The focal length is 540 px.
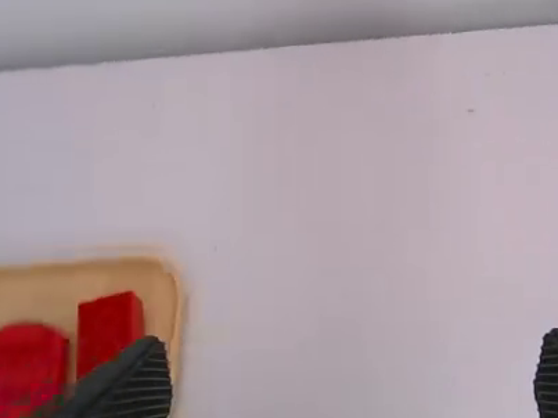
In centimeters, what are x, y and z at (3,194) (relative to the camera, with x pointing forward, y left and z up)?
(41.7, 19.6, 1.1)

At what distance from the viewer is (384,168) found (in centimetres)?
38.0

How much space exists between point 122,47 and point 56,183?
0.15m

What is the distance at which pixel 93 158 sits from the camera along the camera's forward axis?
0.42 metres

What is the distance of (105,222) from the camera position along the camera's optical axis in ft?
1.28

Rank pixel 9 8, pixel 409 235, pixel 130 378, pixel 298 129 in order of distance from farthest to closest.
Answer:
pixel 9 8 > pixel 298 129 > pixel 409 235 > pixel 130 378

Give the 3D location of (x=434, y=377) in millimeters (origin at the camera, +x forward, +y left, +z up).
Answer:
(305, -88, -95)

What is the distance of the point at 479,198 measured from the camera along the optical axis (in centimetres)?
35.5

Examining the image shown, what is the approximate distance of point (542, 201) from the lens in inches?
13.67

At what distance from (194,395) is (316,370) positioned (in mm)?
70

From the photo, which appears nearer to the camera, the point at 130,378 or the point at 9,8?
the point at 130,378

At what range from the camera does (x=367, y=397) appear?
305 mm

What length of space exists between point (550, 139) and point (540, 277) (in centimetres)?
11.2

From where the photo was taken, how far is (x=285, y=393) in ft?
1.03

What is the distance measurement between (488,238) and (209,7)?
0.29 metres

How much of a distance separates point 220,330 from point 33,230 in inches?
6.14

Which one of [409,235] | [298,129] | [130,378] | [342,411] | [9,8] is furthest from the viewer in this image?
[9,8]

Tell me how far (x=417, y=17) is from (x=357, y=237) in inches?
8.80

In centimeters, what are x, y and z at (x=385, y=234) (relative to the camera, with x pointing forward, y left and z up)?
(35.4, -7.1, -1.7)

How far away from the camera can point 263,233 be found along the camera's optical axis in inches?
14.48

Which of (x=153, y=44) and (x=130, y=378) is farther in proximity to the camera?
(x=153, y=44)

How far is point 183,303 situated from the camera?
0.35 m
